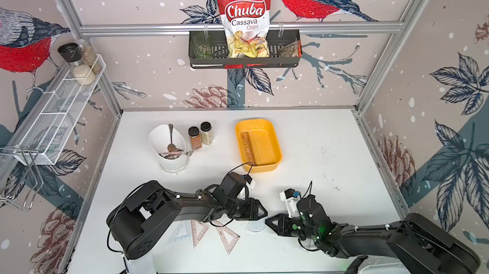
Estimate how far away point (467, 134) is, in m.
0.719
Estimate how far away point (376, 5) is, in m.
0.910
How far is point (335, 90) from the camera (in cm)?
121.9
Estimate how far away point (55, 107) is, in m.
0.794
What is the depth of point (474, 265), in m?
0.436
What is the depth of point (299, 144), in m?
1.083
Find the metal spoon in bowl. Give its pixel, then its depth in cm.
(171, 147), 103.0 cm
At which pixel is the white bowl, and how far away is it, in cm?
(159, 136), 91.6 cm
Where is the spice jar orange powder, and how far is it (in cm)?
(196, 139), 104.0 cm
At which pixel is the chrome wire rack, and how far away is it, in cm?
(2, 175), 59.7 cm
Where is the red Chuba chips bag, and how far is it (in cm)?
(244, 12), 81.8 cm
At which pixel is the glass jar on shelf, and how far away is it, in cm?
(89, 55), 86.1 cm
